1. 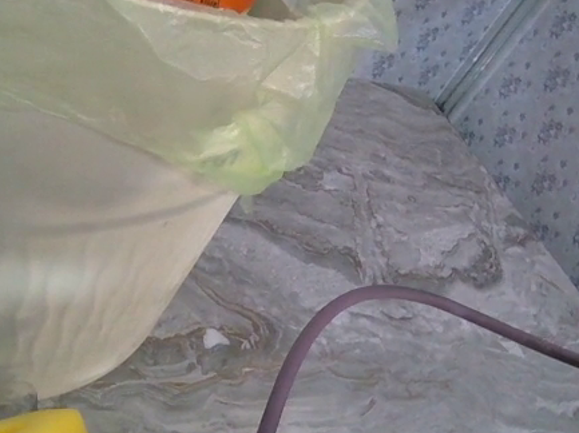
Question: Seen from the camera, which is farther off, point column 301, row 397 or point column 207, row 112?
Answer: Point column 301, row 397

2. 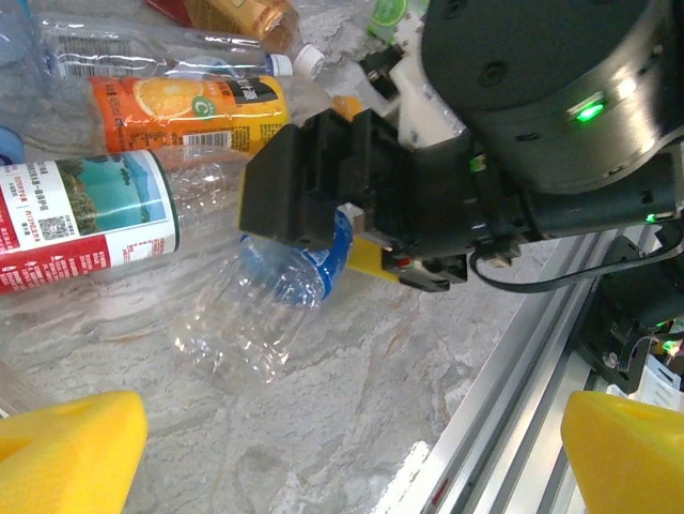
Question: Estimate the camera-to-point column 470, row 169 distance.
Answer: 17.9cm

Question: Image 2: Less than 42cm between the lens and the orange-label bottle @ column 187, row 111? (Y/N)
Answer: Y

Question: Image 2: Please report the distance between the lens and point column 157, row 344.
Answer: 24.2cm

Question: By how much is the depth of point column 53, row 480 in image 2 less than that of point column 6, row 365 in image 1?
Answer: 23.4cm

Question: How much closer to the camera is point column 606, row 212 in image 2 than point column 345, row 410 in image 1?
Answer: 28.4cm

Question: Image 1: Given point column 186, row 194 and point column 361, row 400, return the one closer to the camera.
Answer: Point column 186, row 194

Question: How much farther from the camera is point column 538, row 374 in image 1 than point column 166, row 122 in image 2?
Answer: 31.5cm

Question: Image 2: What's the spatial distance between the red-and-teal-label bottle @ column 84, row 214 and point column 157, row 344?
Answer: 8.3cm

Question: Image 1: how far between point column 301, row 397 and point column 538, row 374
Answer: 31.7cm

